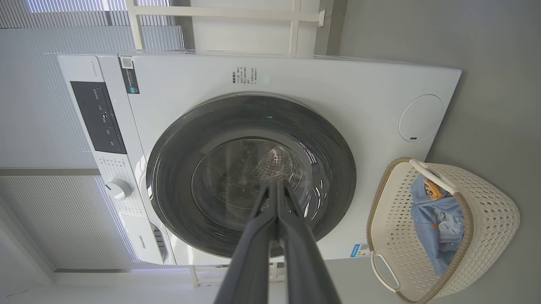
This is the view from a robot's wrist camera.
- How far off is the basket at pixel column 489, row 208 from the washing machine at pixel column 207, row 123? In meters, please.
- 0.480 m
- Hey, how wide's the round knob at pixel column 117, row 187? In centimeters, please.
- 5.1 cm
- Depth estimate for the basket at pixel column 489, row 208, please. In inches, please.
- 12.2 in
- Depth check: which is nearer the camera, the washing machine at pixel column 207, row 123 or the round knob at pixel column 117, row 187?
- the washing machine
